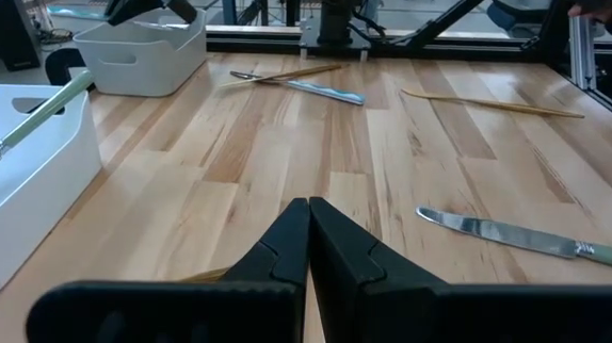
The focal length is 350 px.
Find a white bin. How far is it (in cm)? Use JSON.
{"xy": [143, 59], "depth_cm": 47.2}
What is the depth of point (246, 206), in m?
0.31
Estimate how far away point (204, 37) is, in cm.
60.0
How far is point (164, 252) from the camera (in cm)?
27.0
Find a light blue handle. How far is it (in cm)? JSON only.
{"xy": [349, 97], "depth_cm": 47.7}
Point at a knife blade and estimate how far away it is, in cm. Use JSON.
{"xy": [525, 238], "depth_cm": 27.6}
